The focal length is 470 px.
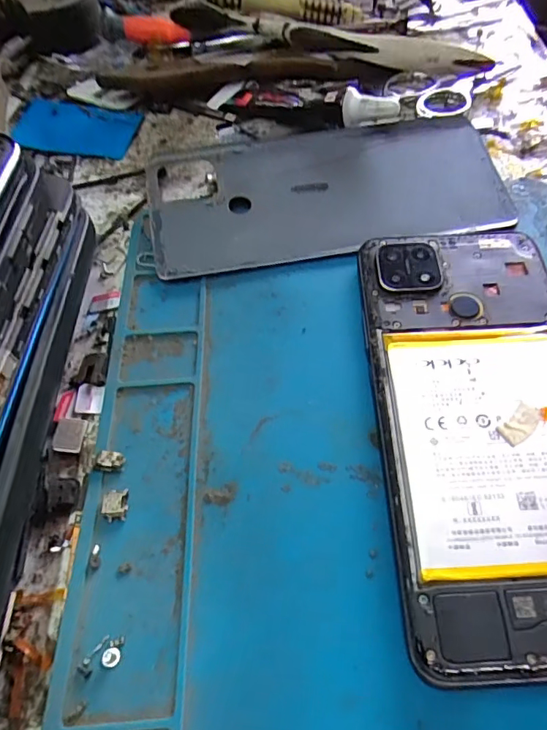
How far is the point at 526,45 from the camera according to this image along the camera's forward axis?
0.978 feet

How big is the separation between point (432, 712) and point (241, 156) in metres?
0.229

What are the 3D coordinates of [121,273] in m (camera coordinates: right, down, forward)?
(-0.063, -0.037, 0.213)

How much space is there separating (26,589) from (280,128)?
23.3 cm

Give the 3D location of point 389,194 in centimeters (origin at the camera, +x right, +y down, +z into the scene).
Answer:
(5.4, -7.7, 22.1)

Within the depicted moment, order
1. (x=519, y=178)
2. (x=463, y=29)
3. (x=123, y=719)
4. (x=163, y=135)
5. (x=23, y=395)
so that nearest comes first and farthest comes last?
(x=123, y=719) → (x=23, y=395) → (x=519, y=178) → (x=163, y=135) → (x=463, y=29)

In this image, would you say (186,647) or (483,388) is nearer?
(186,647)

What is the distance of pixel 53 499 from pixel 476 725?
134 millimetres

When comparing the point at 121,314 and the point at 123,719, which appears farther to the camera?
the point at 121,314

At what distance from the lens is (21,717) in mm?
120

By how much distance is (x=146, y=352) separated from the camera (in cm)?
18.4

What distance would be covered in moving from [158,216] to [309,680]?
0.189 metres

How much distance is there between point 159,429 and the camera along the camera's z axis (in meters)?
0.165

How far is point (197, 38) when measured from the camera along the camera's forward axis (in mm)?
299

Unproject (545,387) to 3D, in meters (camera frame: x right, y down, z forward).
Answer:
(0.091, 0.008, 0.150)

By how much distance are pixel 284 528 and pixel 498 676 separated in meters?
0.069

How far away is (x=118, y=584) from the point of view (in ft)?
0.441

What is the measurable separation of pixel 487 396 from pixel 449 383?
0.043 feet

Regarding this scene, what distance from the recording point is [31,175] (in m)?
0.159

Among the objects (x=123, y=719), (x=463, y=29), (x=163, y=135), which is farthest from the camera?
(x=463, y=29)

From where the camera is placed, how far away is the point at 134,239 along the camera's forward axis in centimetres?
22.1

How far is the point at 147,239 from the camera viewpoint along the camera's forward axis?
219 millimetres

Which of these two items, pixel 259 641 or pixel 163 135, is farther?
pixel 163 135
